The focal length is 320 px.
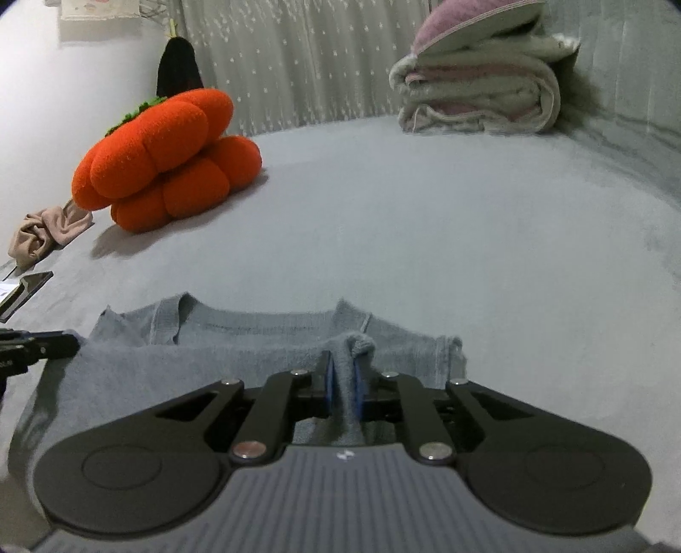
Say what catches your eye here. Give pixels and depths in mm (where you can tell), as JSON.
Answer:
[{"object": "bed", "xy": [426, 222], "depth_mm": 336}, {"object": "crumpled beige cloth", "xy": [42, 234]}]

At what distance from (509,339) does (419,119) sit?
764mm

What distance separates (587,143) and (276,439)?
32.57 inches

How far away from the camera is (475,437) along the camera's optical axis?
0.063m

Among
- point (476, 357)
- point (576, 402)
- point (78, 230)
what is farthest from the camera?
point (78, 230)

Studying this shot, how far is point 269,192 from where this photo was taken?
53.0cm

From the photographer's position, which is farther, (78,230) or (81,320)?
(78,230)

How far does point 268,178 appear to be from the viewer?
60.6cm

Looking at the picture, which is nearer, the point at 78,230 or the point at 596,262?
the point at 596,262

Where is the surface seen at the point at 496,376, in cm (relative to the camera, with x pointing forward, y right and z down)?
(16.3, 8.9, 5.7)

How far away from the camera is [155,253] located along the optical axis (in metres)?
0.407

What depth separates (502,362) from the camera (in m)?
0.171

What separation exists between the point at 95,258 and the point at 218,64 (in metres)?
2.127

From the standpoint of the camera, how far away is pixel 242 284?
0.295 m

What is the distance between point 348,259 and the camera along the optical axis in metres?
0.298

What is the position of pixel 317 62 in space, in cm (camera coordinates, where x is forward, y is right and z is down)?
(176.7, -18.0, -147.3)

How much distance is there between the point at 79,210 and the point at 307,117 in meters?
1.748

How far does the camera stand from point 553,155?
1.603 ft
